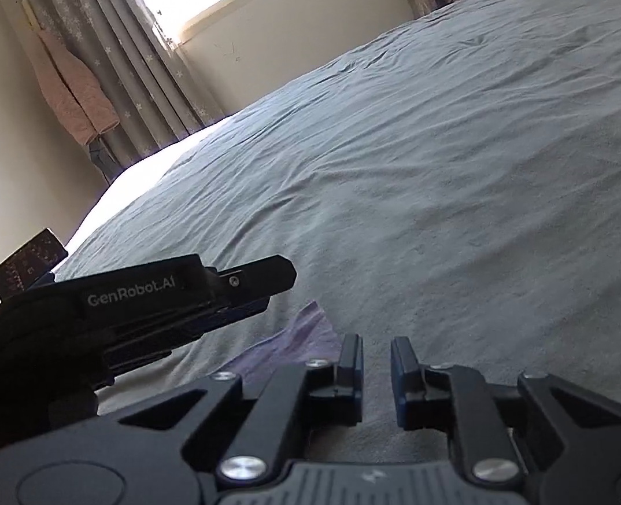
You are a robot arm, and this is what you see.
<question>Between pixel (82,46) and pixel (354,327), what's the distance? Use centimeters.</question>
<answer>244.1 cm</answer>
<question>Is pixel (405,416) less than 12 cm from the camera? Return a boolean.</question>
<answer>true</answer>
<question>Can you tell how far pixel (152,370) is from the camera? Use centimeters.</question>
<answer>29.1 cm</answer>
